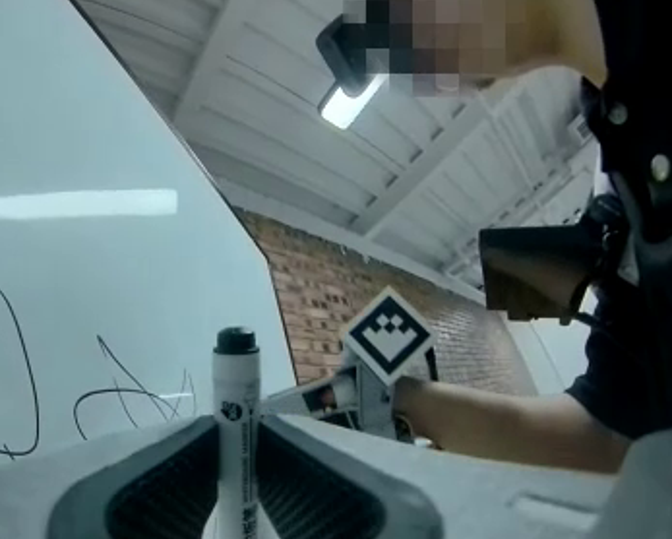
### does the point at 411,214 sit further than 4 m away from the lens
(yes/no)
No

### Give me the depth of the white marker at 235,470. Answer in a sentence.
The z-distance from the camera to the white marker at 235,470 is 0.09 m.

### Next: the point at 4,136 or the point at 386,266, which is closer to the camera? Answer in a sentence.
In this photo, of the point at 4,136 and the point at 386,266, the one closer to the camera is the point at 4,136.

